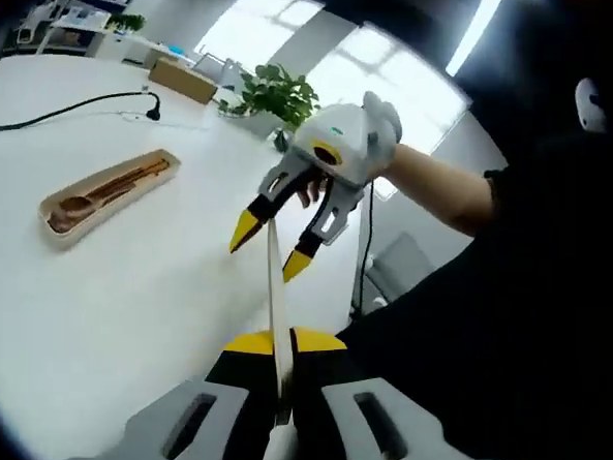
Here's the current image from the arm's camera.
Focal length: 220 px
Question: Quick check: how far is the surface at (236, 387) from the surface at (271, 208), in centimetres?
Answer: 18.7 centimetres

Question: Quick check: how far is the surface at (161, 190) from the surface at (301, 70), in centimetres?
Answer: 287.3 centimetres

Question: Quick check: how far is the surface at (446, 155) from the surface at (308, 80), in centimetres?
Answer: 196.7 centimetres

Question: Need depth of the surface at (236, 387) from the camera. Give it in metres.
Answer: 0.054 metres

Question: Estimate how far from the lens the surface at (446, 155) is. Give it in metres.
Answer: 2.196 metres

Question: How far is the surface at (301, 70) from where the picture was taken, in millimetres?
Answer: 2301 millimetres

